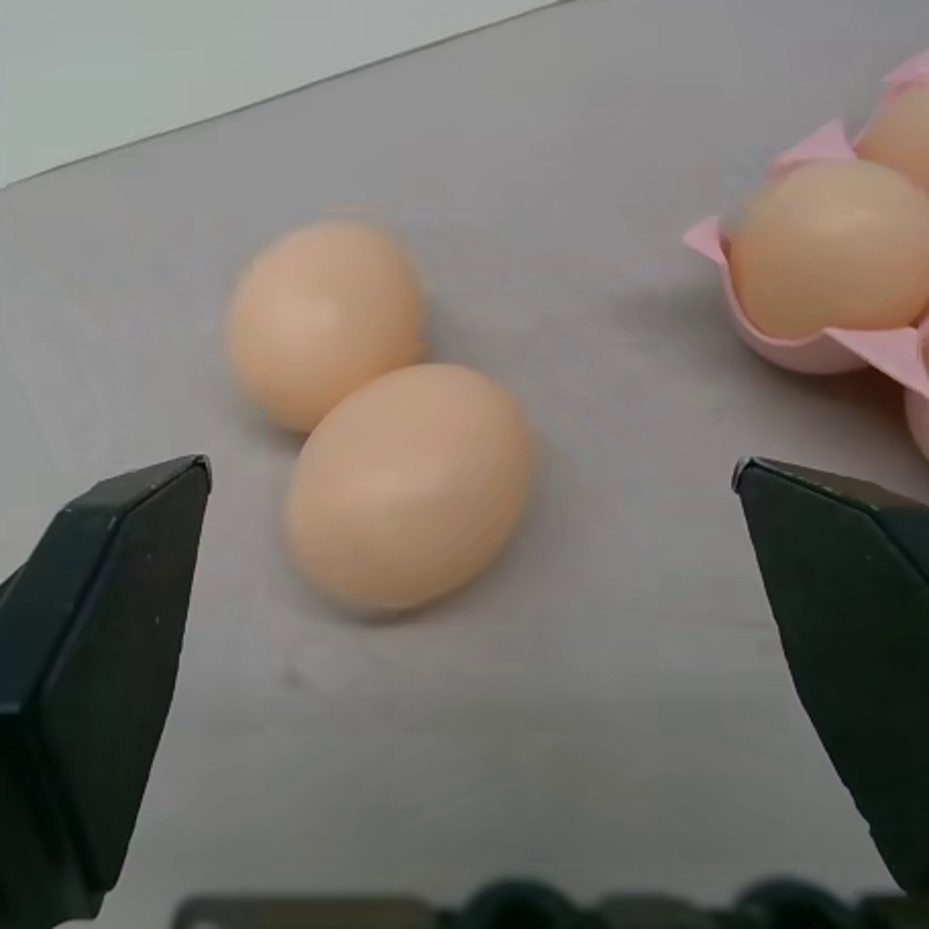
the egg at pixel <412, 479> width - 4.8 centimetres
